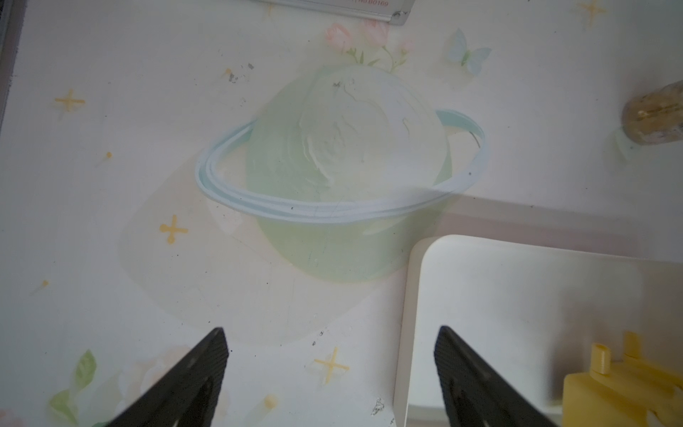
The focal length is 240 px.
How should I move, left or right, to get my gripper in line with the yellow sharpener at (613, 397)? Right.
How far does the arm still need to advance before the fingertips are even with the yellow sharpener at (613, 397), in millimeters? ~47 mm.
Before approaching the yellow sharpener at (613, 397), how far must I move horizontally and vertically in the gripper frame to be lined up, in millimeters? Right: 229 mm and down: 132 mm.
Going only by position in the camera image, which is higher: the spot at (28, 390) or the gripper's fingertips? The gripper's fingertips.
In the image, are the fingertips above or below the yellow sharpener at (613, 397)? Above.
